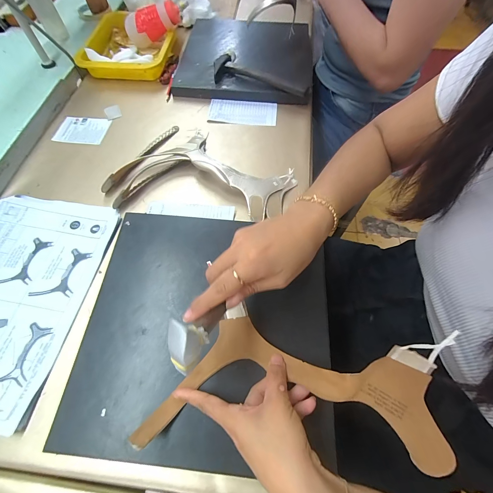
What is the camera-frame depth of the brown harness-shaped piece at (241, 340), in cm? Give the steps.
Edge pixels: (130, 435), (456, 458)
Physical size across the line of sight ≈ 31.5 cm
Size in the image = √((456 - 130)² + (458 - 435)²) = 327 px
Focal length ≈ 260 px
Depth = focal length × physical size / size in the image = 260 × 31.5 / 327 = 25.0 cm
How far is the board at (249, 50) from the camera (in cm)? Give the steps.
Edge pixels: (180, 57), (312, 64)
Physical size across the line of sight ≈ 31.7 cm
Size in the image = √((312 - 180)² + (64 - 57)²) = 132 px
Depth = focal length × physical size / size in the image = 260 × 31.7 / 132 = 62.4 cm
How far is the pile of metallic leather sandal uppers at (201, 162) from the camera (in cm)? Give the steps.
Edge pixels: (111, 173), (296, 185)
Physical size across the line of sight ≈ 32.6 cm
Size in the image = √((296 - 111)² + (185 - 173)²) = 185 px
Depth = focal length × physical size / size in the image = 260 × 32.6 / 185 = 45.8 cm
